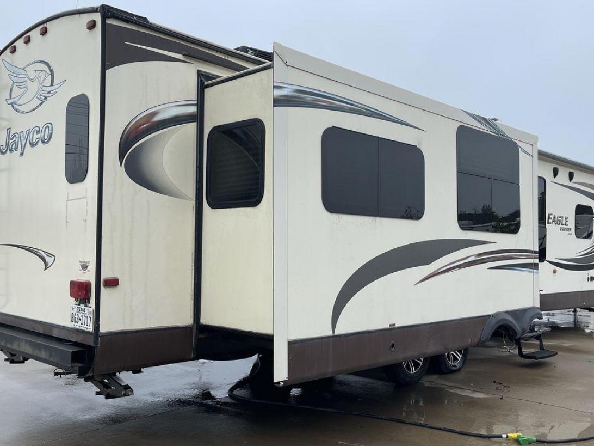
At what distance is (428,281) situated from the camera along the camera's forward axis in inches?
229

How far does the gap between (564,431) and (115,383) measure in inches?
160

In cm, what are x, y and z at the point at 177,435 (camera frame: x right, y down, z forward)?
(-108, 192, 524)

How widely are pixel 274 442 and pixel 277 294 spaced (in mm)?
1576

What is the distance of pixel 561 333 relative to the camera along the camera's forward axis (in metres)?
11.4

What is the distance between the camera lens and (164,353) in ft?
15.4

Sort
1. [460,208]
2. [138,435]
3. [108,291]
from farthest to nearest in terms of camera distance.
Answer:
[460,208] > [138,435] > [108,291]

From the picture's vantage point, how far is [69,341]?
461 centimetres

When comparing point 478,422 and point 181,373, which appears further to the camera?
point 181,373

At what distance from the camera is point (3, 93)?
573 centimetres

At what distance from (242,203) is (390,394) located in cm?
329

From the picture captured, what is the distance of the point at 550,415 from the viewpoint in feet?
19.3

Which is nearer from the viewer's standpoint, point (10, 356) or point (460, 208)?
point (10, 356)

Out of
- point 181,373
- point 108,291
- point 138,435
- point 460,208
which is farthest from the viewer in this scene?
point 181,373

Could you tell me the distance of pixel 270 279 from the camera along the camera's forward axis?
4.47 meters

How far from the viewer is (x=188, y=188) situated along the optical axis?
498cm

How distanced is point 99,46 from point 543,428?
515 centimetres

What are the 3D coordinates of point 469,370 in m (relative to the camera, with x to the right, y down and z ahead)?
(2.40, 2.05, 8.02)

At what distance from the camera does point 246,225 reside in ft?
15.4

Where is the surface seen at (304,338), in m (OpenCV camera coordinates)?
(0.06, 0.90, 4.53)

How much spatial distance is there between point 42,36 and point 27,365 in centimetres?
477

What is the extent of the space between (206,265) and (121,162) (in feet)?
3.59
